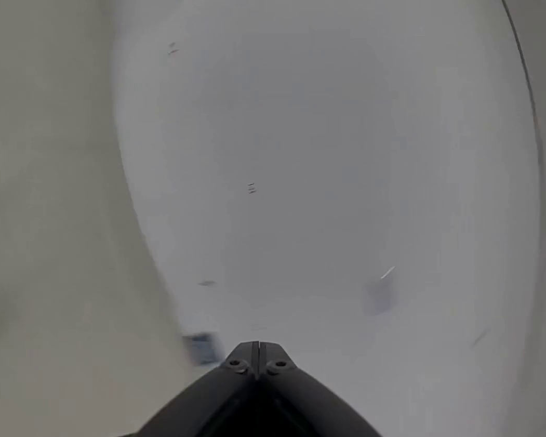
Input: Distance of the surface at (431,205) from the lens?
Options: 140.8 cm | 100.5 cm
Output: 140.8 cm
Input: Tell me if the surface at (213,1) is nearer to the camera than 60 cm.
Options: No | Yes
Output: No
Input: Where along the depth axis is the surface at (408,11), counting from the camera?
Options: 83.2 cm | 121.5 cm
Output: 121.5 cm
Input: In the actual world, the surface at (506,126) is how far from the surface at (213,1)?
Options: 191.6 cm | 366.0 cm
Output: 191.6 cm
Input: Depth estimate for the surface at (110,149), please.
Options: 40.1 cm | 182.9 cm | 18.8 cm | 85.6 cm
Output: 85.6 cm
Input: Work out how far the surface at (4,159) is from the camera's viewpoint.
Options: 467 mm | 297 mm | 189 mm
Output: 297 mm
